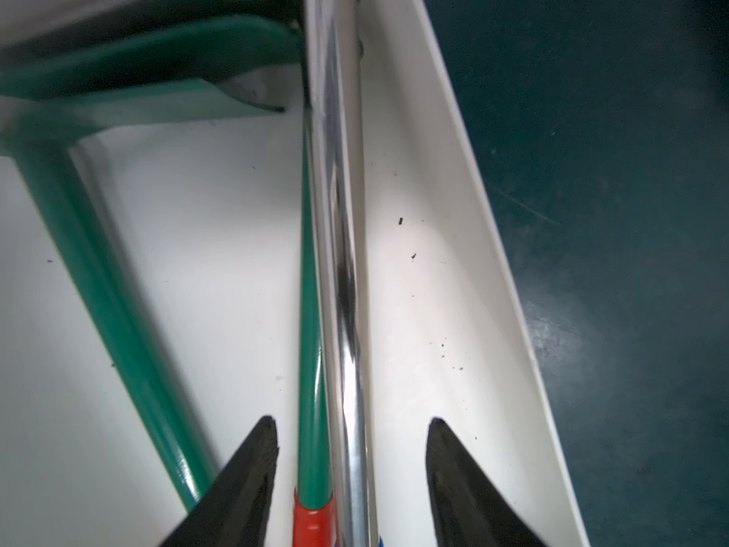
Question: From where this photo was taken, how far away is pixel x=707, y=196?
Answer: 15.4 centimetres

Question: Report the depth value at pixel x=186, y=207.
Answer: 16.3 centimetres

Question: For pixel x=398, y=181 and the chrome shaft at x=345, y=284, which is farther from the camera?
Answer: Pixel x=398, y=181

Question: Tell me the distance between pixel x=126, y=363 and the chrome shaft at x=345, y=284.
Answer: 13.8 centimetres

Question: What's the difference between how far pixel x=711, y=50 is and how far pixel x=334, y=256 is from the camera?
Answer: 2.6 centimetres

